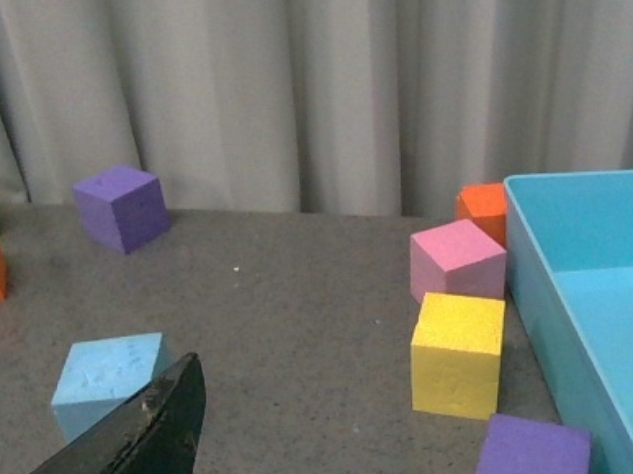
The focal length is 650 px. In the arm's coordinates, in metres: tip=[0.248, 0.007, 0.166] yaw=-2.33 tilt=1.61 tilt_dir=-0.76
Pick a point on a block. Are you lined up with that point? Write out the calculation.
Block: at (532, 466)
Spot straight below the gripper: below the image
Offset right in the image ≈ 0.053 m
Offset up in the image ≈ 0.168 m
Image right, in the arm's axes = (cos(yaw), sin(yaw)) = (cos(-2.33), sin(-2.33)) = (-0.688, -0.725)
Image up, in the arm's axes = (-sin(yaw), cos(yaw)) = (0.725, -0.688)
Move = offset right × image right + offset up × image up = 0.053 × (-0.688, -0.725) + 0.168 × (0.725, -0.688) = (0.085, -0.154) m
New position = tip + move = (0.248, 0.007) + (0.085, -0.154) = (0.333, -0.147) m
Distance to move = √(0.085² + (-0.154)²) = 0.176 m
Lined up (within 0.02 m)? 0.176 ≥ 0.02, so no
